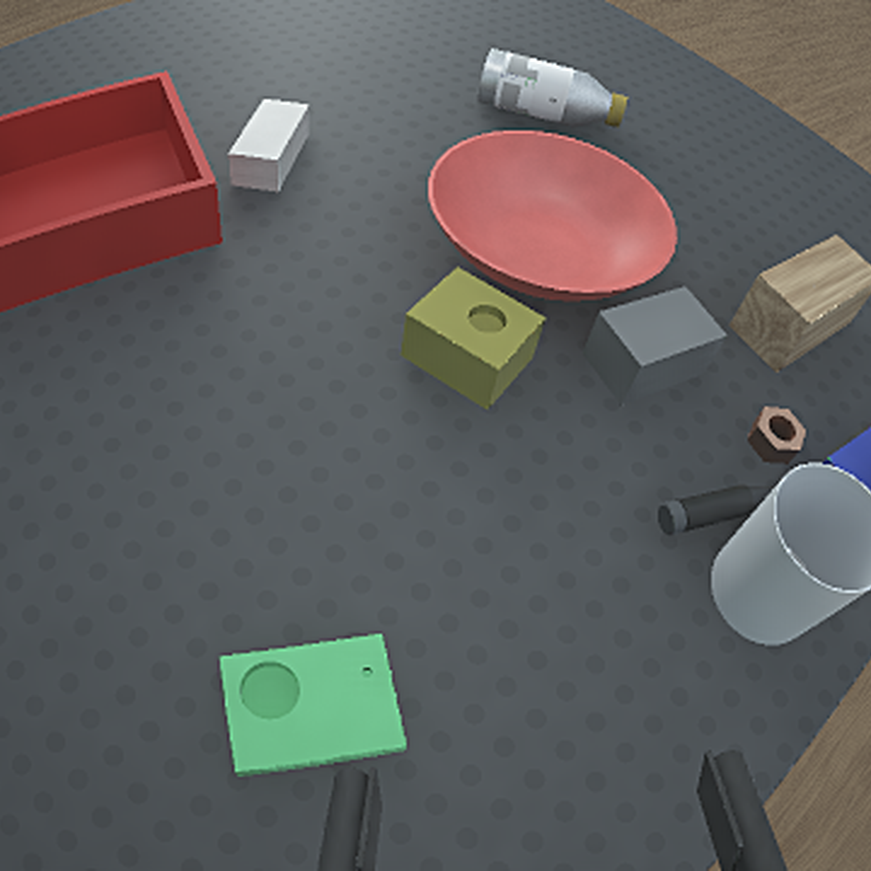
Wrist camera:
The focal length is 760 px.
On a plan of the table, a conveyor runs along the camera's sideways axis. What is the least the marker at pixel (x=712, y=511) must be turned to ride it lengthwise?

15 degrees

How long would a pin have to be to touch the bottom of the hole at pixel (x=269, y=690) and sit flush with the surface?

0.8 cm

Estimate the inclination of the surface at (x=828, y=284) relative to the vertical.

90 degrees

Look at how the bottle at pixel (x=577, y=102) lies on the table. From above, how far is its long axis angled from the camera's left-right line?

14 degrees

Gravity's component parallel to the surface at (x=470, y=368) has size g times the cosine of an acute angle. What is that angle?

1 degree

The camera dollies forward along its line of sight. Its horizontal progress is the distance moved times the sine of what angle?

35 degrees

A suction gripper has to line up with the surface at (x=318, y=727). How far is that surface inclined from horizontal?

0 degrees

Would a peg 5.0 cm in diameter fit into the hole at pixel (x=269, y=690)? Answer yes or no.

No

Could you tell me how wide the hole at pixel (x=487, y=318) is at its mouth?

2.3 cm

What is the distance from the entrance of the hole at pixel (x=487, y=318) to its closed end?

0.7 cm

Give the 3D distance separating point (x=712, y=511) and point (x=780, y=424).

10.1 cm

